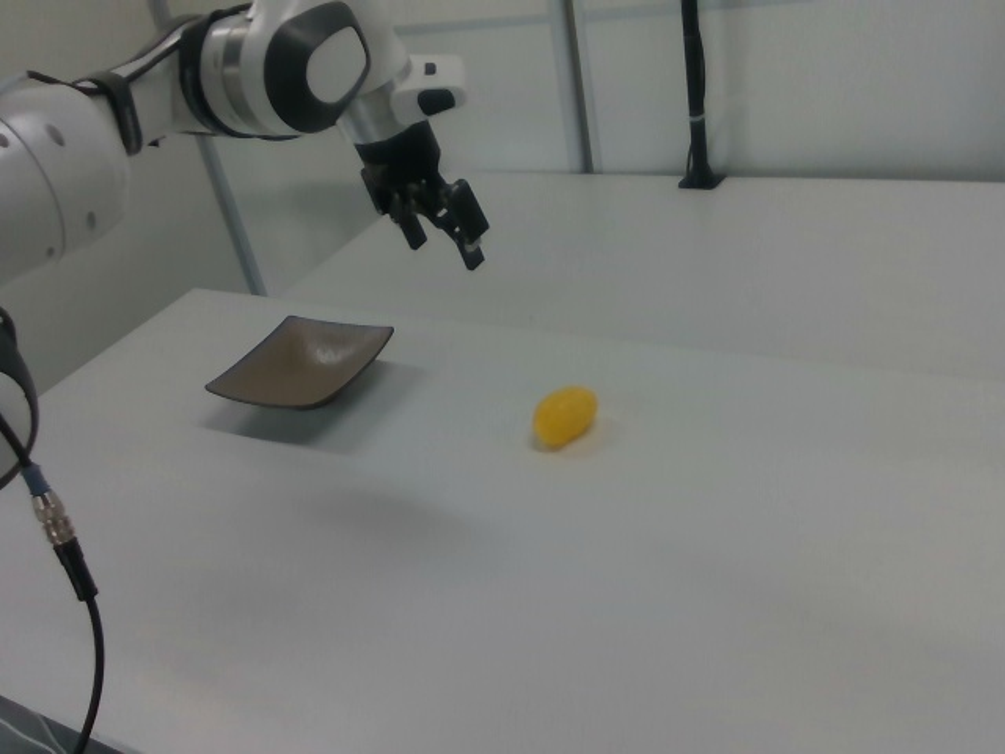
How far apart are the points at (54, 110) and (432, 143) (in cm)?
38.7
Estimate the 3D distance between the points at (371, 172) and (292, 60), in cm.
18.4
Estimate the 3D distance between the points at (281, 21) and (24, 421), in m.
0.383
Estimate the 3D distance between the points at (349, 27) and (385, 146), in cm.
13.4
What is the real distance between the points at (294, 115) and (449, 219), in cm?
22.5
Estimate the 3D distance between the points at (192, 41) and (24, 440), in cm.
39.8
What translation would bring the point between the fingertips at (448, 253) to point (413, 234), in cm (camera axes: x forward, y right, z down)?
1.6, -3.8, -2.2
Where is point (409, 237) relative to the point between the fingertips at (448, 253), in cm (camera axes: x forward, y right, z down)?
1.2, -4.3, -1.9
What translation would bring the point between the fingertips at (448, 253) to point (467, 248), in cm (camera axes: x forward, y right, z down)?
-5.4, 2.2, 0.2
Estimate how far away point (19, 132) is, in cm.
57.5
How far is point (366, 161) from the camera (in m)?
0.906
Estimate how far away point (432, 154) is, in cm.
91.5
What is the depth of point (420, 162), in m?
0.906
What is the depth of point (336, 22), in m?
0.769
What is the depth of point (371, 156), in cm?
89.5
